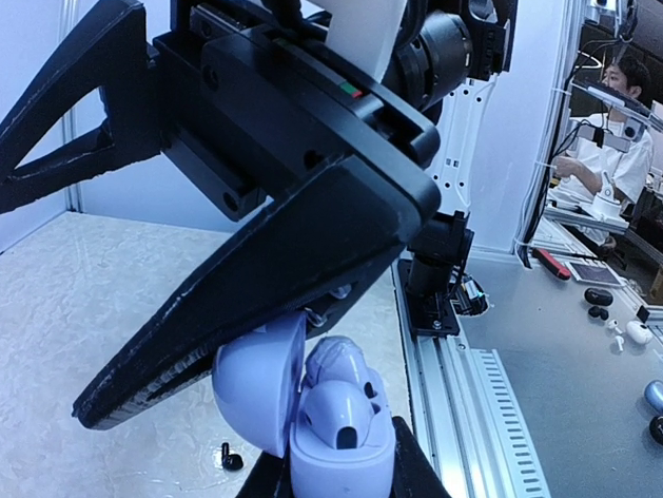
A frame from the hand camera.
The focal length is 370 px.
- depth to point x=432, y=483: 6.1cm
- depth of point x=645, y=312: 53.2cm
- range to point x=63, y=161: 9.4cm
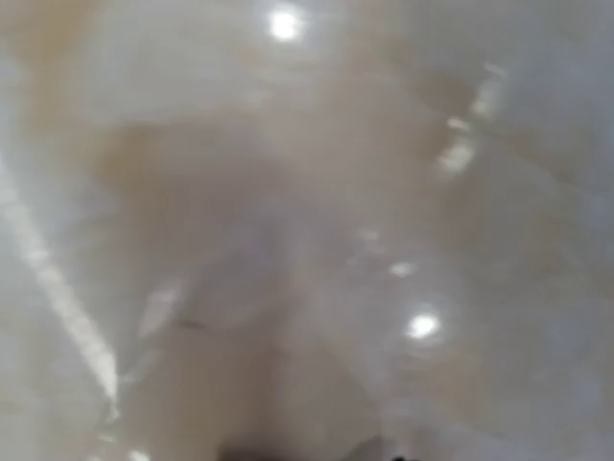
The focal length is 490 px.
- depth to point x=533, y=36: 8.7cm
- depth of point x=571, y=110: 9.1cm
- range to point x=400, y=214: 9.1cm
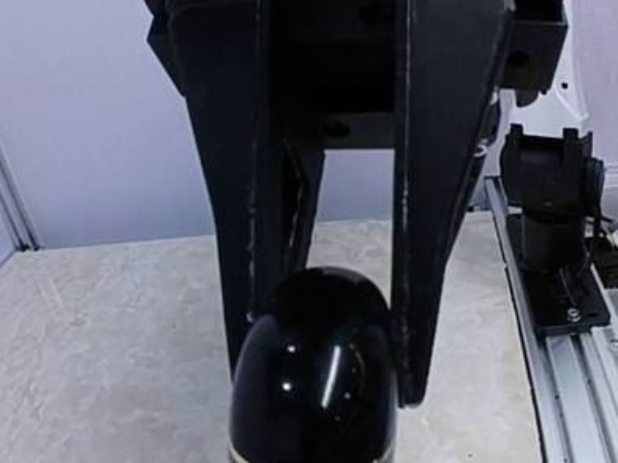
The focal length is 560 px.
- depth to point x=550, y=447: 34.1cm
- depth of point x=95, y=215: 84.0cm
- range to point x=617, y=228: 52.1cm
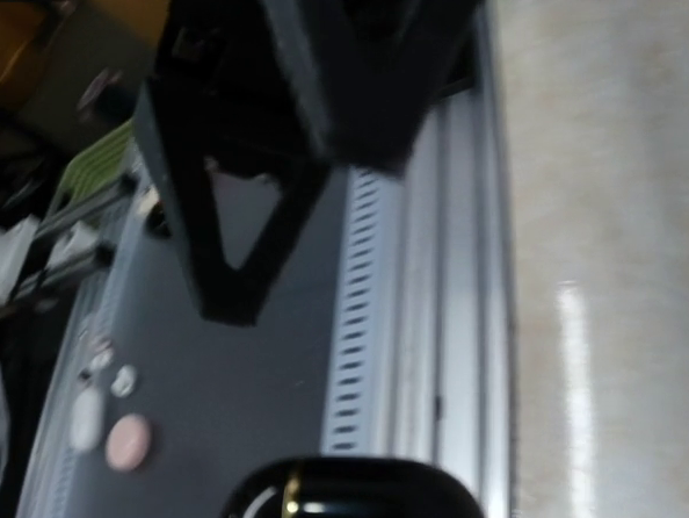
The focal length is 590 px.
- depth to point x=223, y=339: 49.8cm
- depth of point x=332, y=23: 9.4cm
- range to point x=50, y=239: 89.4cm
